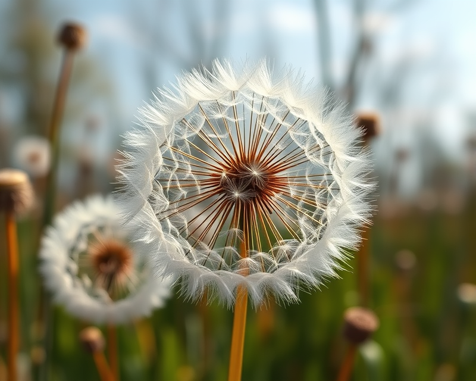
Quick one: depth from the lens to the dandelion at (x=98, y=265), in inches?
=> 9.2
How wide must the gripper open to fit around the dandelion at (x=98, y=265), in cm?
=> 3.8
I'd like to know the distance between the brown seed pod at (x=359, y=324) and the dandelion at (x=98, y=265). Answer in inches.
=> 3.3
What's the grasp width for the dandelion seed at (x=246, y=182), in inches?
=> 2.1
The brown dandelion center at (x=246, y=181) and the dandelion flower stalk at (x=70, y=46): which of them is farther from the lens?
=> dandelion flower stalk
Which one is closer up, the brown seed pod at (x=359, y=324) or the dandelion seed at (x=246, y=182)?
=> dandelion seed
